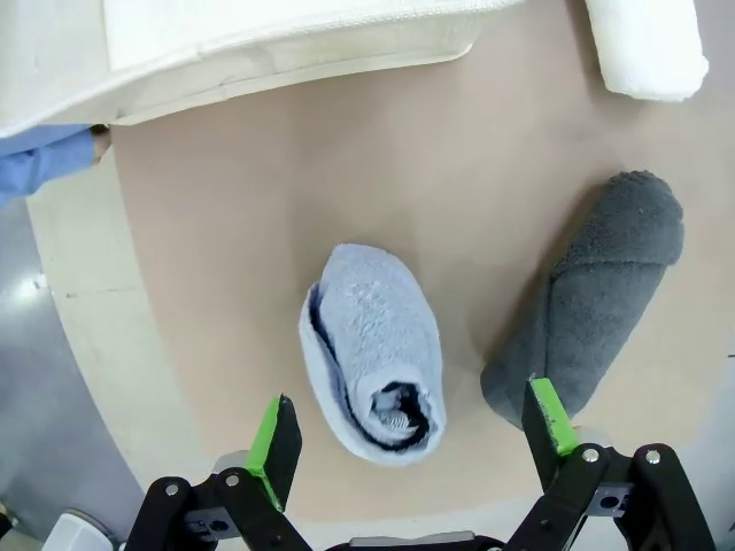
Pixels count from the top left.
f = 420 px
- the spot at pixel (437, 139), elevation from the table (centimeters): 0.0
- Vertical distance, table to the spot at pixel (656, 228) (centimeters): 7.2
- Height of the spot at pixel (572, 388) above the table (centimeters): 7.8
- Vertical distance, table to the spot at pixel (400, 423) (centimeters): 18.8
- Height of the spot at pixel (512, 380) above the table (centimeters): 5.6
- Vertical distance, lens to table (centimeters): 29.7
